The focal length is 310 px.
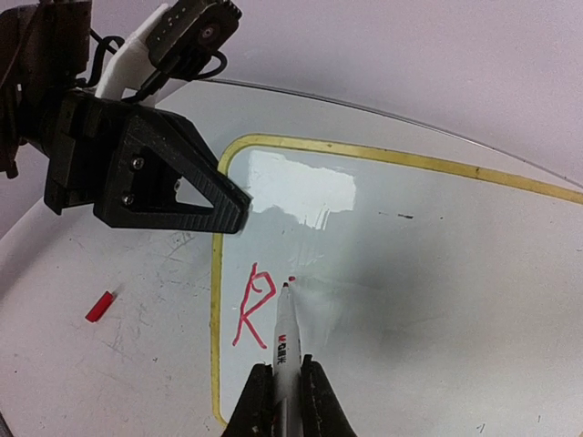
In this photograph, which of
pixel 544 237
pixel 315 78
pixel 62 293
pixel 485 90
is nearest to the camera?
pixel 544 237

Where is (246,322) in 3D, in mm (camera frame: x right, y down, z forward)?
(-22, 59, 174)

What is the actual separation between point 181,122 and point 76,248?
0.325m

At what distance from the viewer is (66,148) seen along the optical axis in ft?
0.416

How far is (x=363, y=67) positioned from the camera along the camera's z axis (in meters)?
0.515

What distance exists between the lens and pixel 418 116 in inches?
20.57

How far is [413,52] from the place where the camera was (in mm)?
440

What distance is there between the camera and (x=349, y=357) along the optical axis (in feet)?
0.524

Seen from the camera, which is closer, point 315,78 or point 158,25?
point 158,25

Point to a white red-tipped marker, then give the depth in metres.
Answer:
[284,338], 0.103 metres

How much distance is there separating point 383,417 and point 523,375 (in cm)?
9.0

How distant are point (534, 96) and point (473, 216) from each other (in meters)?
0.425

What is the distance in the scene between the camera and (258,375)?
0.265 ft

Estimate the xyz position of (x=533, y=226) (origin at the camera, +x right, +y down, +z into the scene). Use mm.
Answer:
(118, 3, 117)

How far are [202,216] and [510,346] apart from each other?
7.07 inches

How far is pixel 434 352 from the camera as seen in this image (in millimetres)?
145

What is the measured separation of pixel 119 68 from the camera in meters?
0.144
